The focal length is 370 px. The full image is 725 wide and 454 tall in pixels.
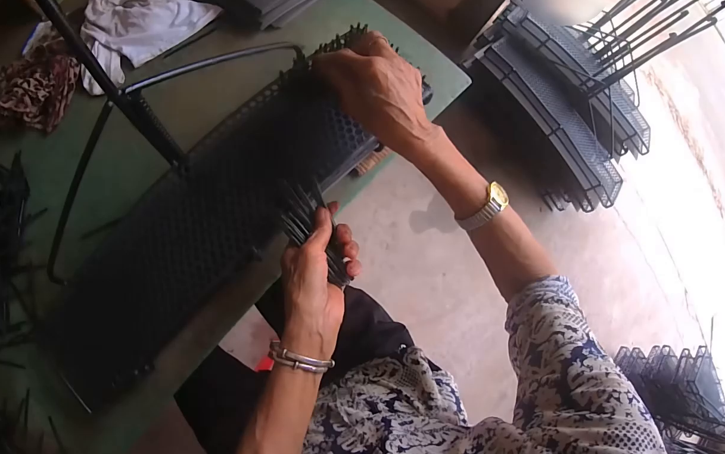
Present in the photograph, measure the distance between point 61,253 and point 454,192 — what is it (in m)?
0.467

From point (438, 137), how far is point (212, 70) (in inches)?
14.63

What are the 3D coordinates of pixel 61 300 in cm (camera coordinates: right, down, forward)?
(-37.4, 7.7, 33.5)

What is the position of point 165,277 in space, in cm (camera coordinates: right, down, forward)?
(-22.3, 5.2, 36.9)

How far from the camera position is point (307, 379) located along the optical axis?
1.029ft

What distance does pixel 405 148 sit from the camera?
0.349 metres

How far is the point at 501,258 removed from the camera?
1.251 ft

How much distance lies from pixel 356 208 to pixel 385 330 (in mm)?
680

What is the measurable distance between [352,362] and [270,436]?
8.66 inches

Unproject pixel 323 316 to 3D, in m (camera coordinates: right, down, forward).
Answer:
(-0.035, 0.081, 0.323)

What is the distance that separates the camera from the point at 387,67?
329 mm

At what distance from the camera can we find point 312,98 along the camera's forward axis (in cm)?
43.3

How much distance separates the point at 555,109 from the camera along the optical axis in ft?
3.267

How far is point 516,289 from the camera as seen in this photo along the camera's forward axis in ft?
1.285

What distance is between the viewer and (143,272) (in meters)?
0.370

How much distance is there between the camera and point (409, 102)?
1.123 ft

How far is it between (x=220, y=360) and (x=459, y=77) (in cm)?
63.3

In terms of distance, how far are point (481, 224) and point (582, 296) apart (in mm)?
1349
